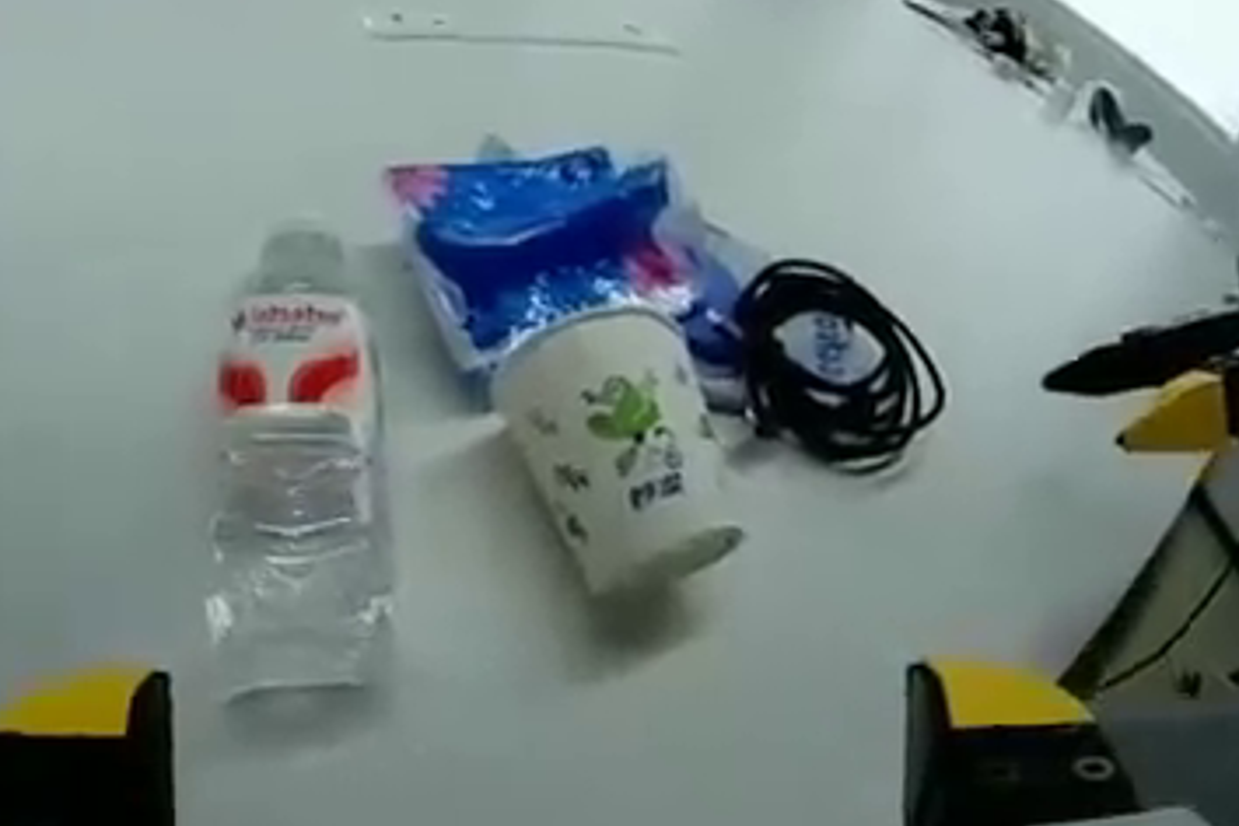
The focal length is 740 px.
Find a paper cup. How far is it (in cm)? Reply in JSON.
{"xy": [600, 404], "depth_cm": 22.8}
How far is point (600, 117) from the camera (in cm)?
49.3
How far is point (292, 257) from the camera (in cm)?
25.2
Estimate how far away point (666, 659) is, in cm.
23.1
